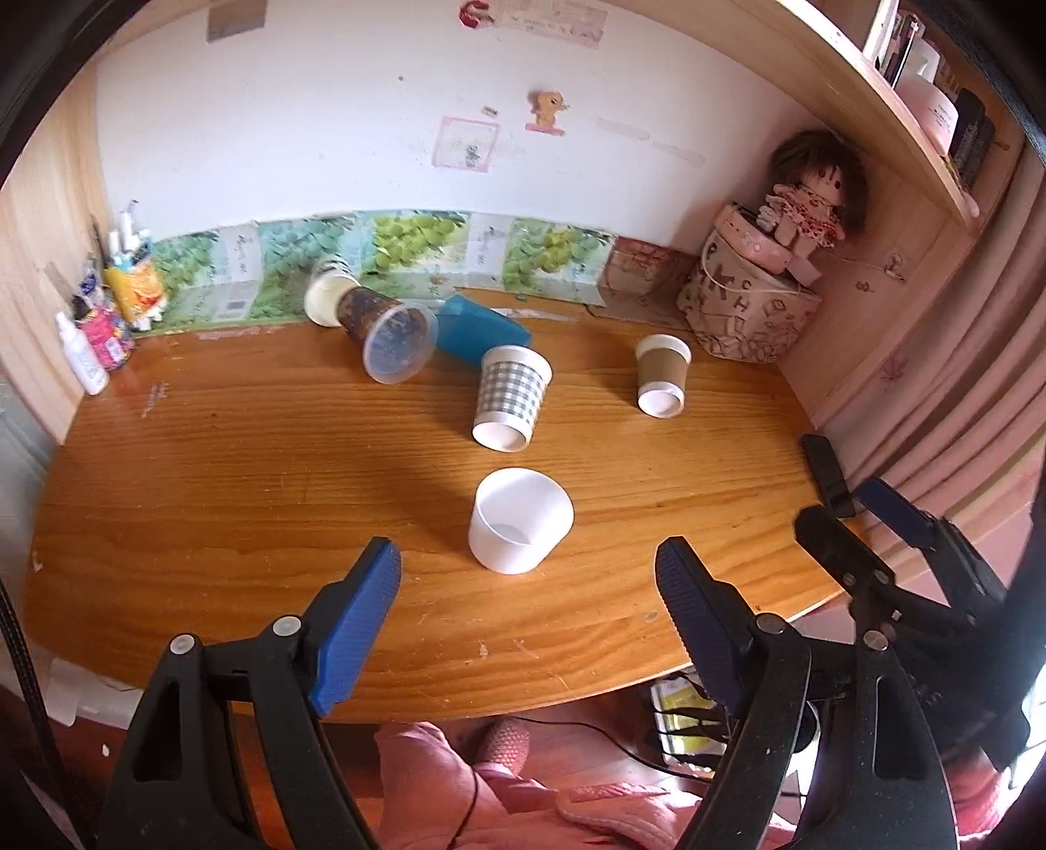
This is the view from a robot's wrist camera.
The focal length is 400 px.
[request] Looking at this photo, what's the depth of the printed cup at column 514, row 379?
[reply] 37.1 cm
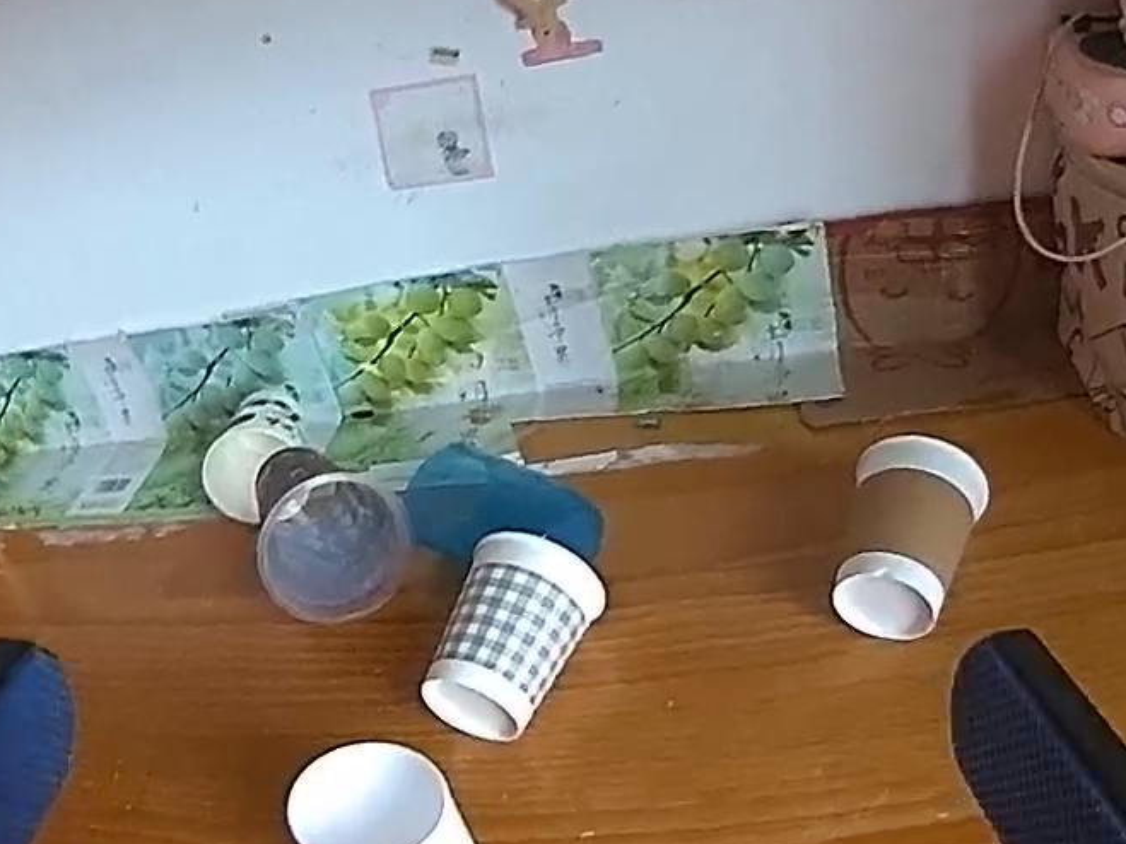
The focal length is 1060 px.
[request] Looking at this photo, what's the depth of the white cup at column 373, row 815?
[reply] 36.9 cm
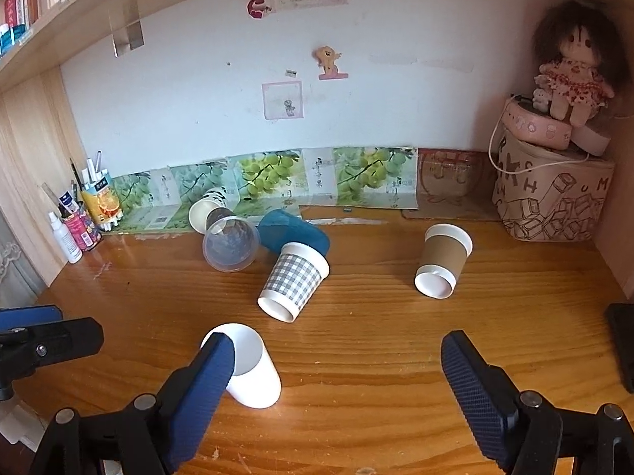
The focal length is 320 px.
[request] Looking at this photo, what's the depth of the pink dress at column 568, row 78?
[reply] 32.5 cm
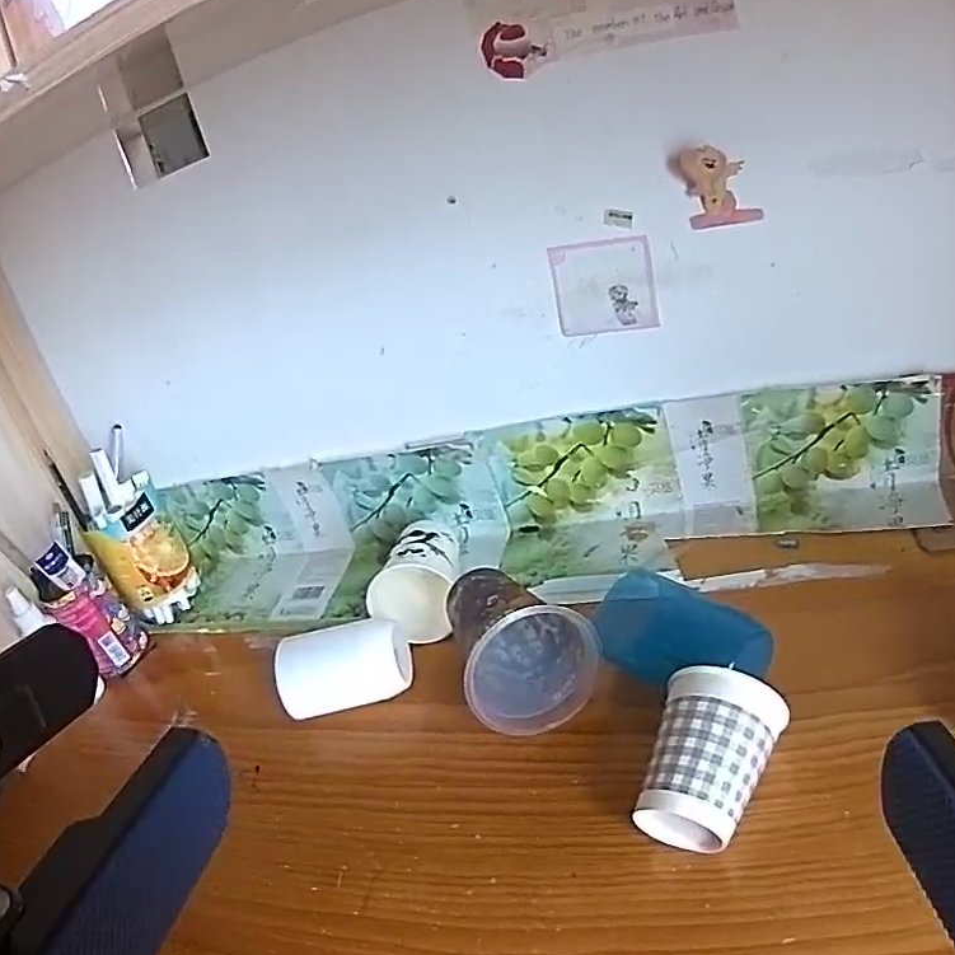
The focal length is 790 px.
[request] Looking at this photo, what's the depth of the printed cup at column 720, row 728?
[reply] 39.0 cm
